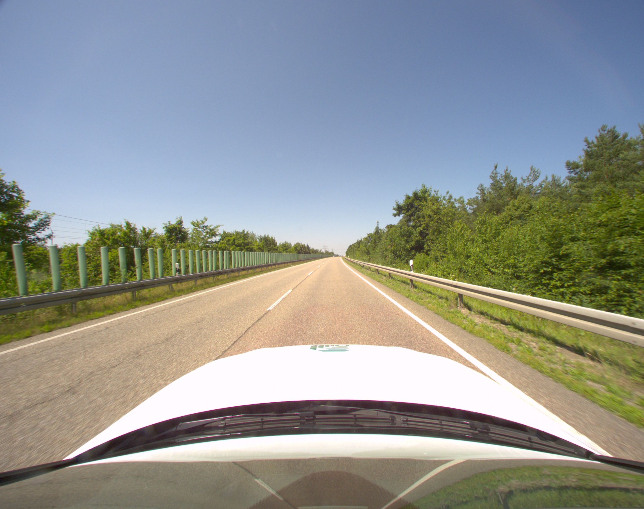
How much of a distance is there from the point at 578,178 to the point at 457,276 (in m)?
19.5

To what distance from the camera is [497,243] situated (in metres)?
9.78

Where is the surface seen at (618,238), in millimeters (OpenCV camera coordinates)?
(7333, -349, 6055)

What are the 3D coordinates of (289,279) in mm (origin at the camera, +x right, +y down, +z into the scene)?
(-2339, 1662, 15191)

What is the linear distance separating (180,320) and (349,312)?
4.10 m

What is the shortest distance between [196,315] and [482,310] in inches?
290

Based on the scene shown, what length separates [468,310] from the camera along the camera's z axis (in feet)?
20.4

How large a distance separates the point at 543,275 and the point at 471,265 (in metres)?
3.44

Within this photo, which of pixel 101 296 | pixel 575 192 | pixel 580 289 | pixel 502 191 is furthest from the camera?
pixel 502 191

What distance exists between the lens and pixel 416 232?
79.2 ft

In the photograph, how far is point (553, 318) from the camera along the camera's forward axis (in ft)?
12.3

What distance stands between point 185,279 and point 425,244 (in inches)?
679

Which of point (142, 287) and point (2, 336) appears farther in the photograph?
point (142, 287)

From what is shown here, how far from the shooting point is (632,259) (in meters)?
5.84

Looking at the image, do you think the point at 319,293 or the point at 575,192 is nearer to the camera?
the point at 319,293

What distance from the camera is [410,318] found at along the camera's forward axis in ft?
18.3

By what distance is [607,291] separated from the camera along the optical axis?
6.01 meters

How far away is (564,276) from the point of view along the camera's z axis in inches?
292

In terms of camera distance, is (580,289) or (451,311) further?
(580,289)

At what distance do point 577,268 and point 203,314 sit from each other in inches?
415

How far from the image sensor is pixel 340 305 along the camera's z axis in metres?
7.03

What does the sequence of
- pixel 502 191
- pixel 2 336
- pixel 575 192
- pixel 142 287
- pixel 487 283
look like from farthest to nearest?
pixel 502 191, pixel 575 192, pixel 487 283, pixel 142 287, pixel 2 336

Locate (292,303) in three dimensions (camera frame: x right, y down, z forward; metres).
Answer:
(-1.05, 1.55, 7.48)
